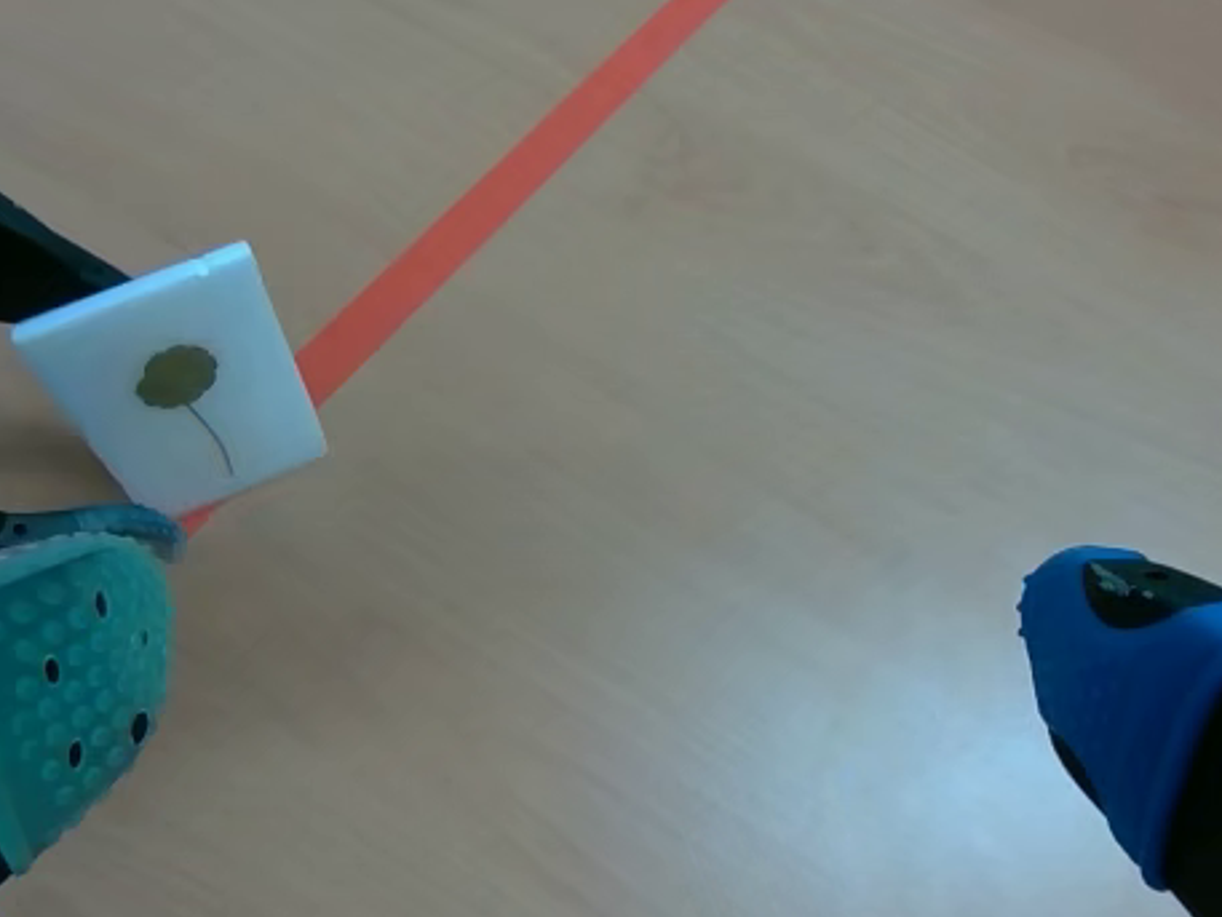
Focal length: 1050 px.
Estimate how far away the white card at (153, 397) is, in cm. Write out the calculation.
Physical size ≈ 5.6 cm
Endpoints: (77, 428), (288, 344)
Size in the image = √((288 − 77)² + (428 − 344)²) = 227 px
Depth = focal length × physical size ÷ size in the image = 1050 × 5.6 ÷ 227 = 25.9 cm
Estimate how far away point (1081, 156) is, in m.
0.44
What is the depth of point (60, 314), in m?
0.24
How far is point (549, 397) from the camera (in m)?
0.35
